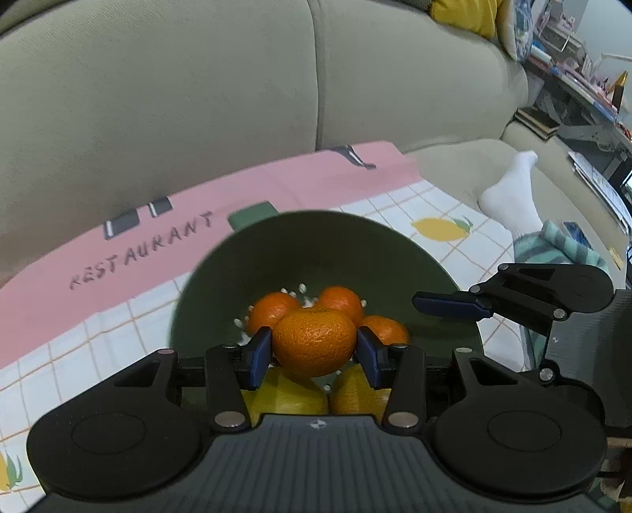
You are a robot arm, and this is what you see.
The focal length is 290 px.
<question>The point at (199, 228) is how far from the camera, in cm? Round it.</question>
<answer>28 cm</answer>
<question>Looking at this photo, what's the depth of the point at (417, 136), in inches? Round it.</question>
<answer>20 in</answer>
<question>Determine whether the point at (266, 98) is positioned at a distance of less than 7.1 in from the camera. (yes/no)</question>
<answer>no</answer>
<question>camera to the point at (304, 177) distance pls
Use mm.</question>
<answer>349 mm</answer>
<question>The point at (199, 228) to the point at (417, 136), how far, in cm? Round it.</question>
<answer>44 cm</answer>
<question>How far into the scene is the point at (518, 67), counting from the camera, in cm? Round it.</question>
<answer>63 cm</answer>
